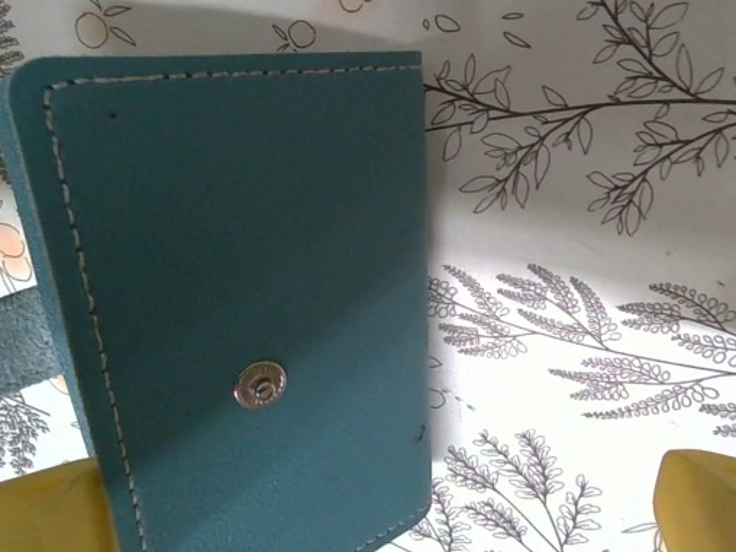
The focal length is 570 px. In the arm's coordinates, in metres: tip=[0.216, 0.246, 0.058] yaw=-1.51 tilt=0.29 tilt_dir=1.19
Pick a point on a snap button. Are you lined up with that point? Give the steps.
Snap button: at (261, 384)
Where the gripper would land: (432, 378)
Error right in the picture ≈ -0.023 m
Error up in the picture ≈ 0.013 m
Picture right, in the arm's axes = (cos(yaw), sin(yaw)) = (cos(-1.51), sin(-1.51)) = (0.061, -0.998)
Picture up, in the arm's axes = (-sin(yaw), cos(yaw)) = (0.998, 0.061)
Move = error right × picture right + error up × picture up = -0.023 × (0.061, -0.998) + 0.013 × (0.998, 0.061) = (0.012, 0.024) m
Target = tip + move = (0.216, 0.246) + (0.012, 0.024) = (0.228, 0.270) m
Length of the move = √(0.012² + 0.024²) = 0.027 m
Lined up (within 0.02 m)? 0.027 ≥ 0.02, so no
